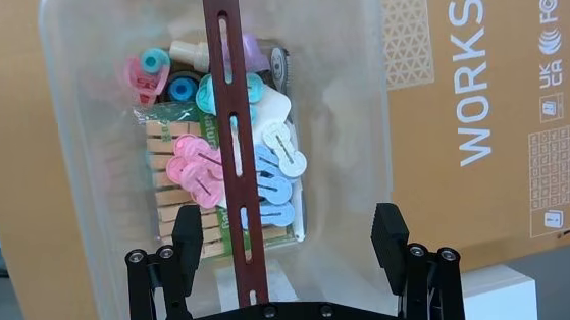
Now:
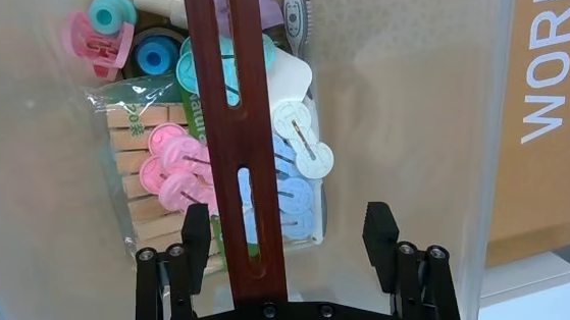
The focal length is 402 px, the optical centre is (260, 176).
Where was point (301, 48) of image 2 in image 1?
[283, 87]
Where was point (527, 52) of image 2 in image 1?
[454, 96]
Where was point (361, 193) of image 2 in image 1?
[334, 200]
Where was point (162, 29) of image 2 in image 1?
[188, 72]
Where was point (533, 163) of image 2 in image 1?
[473, 183]
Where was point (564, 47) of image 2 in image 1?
[481, 93]
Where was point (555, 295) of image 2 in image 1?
[504, 295]
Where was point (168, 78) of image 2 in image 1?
[190, 104]
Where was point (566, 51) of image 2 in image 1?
[484, 96]
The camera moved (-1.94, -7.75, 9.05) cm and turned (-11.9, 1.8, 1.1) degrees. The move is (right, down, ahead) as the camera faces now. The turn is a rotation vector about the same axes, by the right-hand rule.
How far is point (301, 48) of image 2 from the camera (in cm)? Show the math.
Same point in image 1: (283, 87)
Lens distortion: small
With the camera's turn undone = (283, 87) rotated by (11.9, -1.8, -1.1) degrees = (269, -6)
Disparity in y = -6 − 48 = -54 px
Pixels from centre = -6 − 176 = -182 px
Depth = (focal length × move down − pixels from centre × move ahead) ÷ disparity = (402 × (-7.75) − (-182) × 9.05) ÷ (-54) = (-3115.5 − (-1647.1)) ÷ (-54) = -1468.4 ÷ (-54) = 27.2 cm
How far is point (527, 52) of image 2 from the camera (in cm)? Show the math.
Same point in image 1: (454, 96)
Lens distortion: small
With the camera's turn undone = (454, 96) rotated by (11.9, -1.8, -1.1) degrees = (449, 2)
Disparity in x = 449 − 527 = -78 px
Pixels from centre = 449 − 260 = 189 px
Depth = (focal length × move right − pixels from centre × move ahead) ÷ disparity = (402 × (-1.94) − 189 × 9.05) ÷ (-78) = (-779.88 − 1710.45) ÷ (-78) = -2490.33 ÷ (-78) = 31.9 cm
